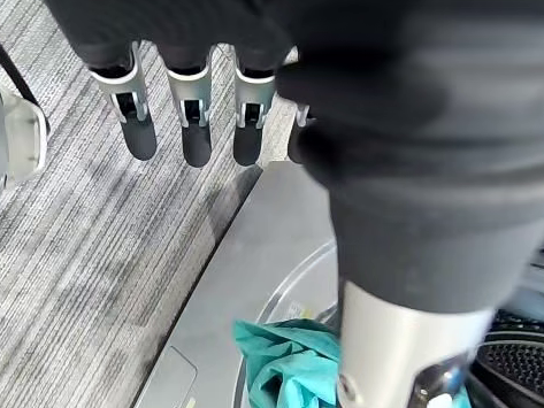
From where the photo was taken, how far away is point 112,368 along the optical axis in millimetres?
522

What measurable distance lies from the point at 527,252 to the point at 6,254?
0.528 metres

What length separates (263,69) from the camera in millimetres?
124

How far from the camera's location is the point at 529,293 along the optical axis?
0.346 m

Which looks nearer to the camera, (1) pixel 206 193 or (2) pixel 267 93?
(2) pixel 267 93

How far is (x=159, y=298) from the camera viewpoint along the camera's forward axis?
569 millimetres

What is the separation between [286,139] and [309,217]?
0.766 ft

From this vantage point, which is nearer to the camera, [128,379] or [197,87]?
[197,87]

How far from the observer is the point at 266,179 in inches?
25.40

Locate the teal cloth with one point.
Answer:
(305, 400)

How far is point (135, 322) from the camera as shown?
543 millimetres

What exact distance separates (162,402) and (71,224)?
11.58 inches

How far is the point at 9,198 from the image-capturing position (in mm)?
425

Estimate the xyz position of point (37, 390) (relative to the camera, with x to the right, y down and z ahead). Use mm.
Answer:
(-327, 259, 455)

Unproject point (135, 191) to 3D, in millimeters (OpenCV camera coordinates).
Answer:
(-206, -19, 527)

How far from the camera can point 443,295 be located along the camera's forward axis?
0.065m

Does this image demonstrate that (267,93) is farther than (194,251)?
No

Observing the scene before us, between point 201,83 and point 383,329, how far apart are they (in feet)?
0.403
